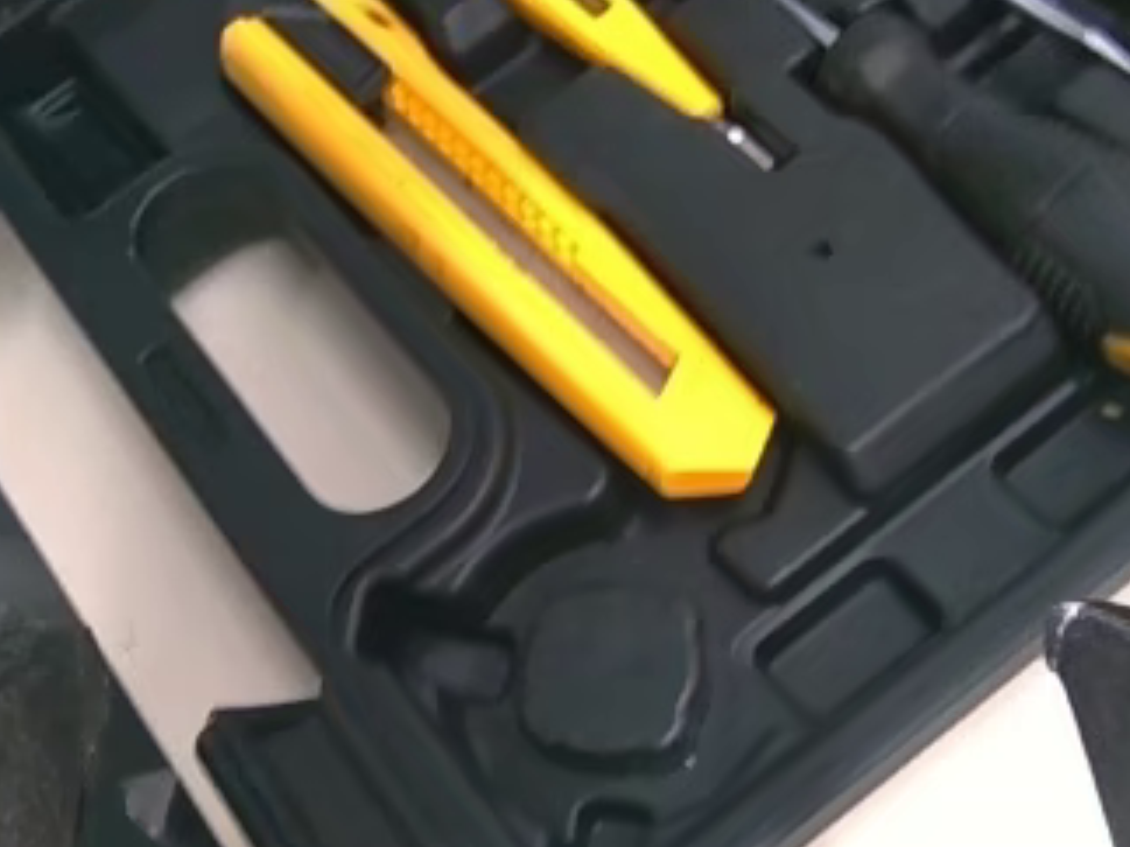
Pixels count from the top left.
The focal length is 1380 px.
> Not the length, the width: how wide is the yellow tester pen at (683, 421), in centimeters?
2.7 centimeters
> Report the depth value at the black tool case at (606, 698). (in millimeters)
201 millimeters
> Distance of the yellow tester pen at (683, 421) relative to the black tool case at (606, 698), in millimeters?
46 millimeters
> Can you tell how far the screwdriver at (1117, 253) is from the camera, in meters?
0.201 meters
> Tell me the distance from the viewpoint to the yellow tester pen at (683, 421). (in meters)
0.215 meters
